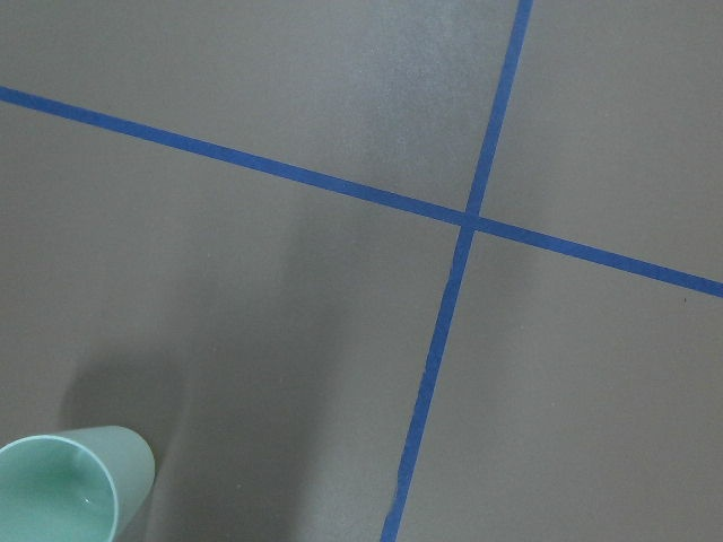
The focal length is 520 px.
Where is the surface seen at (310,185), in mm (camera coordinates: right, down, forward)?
(-37, -59, 369)

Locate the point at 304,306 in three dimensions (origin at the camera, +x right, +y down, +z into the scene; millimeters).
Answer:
(-40, 26, 360)

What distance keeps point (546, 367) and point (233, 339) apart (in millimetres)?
216

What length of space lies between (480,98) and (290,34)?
146 millimetres

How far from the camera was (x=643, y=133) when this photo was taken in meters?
0.380

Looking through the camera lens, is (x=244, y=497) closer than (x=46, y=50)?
Yes

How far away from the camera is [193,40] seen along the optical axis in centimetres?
37.8

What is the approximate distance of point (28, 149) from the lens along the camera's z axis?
0.366 m

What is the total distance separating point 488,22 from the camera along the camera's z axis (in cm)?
38.6

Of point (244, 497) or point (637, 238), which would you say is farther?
point (637, 238)

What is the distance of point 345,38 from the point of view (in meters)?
0.381

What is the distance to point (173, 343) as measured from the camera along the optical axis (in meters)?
0.354

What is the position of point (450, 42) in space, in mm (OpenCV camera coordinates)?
(65, -167, 384)

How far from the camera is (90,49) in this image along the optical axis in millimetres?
375

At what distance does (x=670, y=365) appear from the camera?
362mm

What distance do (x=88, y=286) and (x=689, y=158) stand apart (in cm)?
43.7

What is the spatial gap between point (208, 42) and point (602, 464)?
40.7 centimetres

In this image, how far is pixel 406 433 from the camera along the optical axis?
353 millimetres

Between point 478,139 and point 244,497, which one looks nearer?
point 244,497

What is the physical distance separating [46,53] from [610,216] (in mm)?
422

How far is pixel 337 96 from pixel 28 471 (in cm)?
31.1
